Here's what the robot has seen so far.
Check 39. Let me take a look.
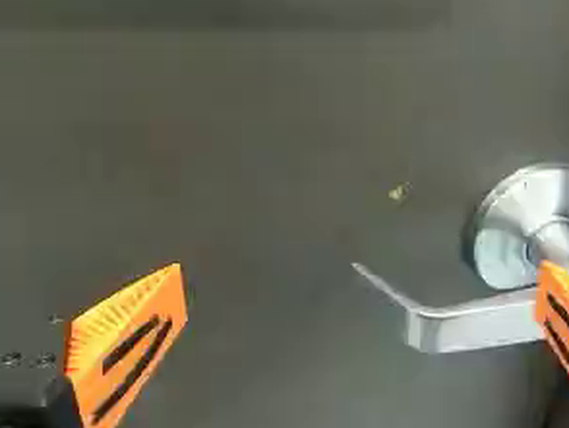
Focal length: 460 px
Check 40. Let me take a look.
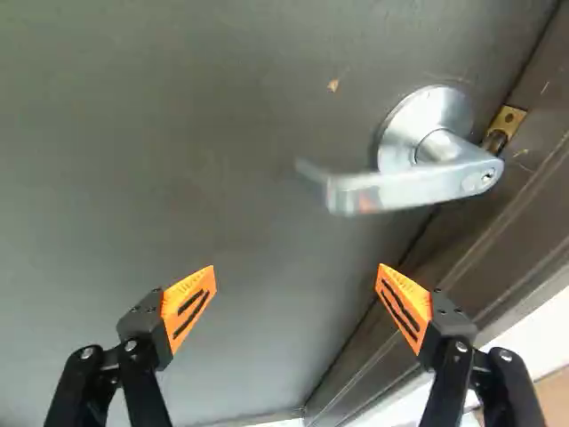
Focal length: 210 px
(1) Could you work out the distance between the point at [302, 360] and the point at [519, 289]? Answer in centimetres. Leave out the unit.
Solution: 40.9
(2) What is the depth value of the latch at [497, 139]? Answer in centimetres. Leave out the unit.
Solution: 18.5
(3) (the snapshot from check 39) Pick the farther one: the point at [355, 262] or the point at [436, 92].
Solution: point at [355, 262]
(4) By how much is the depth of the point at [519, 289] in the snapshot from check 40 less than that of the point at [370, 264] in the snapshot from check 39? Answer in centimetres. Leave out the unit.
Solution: 9.9
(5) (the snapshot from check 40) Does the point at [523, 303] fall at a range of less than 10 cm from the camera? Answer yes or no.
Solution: No.
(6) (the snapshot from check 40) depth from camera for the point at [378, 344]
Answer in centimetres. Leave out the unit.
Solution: 35.3
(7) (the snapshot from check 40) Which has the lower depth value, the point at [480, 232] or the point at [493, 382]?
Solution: point at [493, 382]
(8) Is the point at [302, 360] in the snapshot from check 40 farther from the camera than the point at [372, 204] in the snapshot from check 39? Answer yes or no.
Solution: Yes.
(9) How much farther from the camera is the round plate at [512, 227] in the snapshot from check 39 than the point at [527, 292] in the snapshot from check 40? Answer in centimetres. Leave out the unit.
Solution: 9.0
